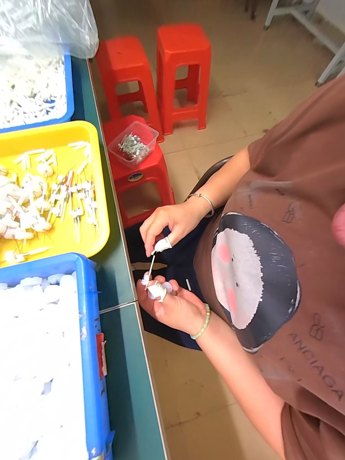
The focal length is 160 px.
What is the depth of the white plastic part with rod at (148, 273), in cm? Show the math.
Edges: (155, 253), (142, 284)
Physical size ≈ 6.0 cm
Size in pixels = √((155 - 142)² + (284 - 253)²) = 34 px
Depth = focal length × physical size / size in pixels = 160 × 6.0 / 34 = 28.2 cm
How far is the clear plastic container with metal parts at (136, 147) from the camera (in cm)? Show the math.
Edges: (151, 127), (119, 160)
Physical size ≈ 17.4 cm
Size in pixels = √((151 - 119)² + (160 - 127)²) = 46 px
Depth = focal length × physical size / size in pixels = 160 × 17.4 / 46 = 60.5 cm
